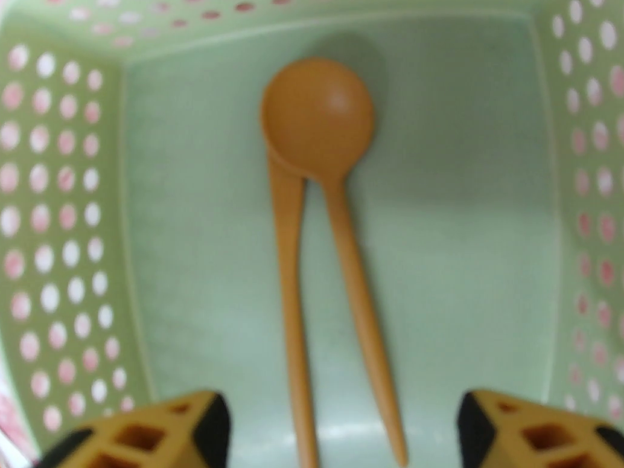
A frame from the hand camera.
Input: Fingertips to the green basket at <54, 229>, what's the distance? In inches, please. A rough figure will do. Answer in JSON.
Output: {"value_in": 5}
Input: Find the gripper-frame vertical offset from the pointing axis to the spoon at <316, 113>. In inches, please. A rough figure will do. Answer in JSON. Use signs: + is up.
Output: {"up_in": 2}
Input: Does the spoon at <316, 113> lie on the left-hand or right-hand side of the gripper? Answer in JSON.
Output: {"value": "left"}
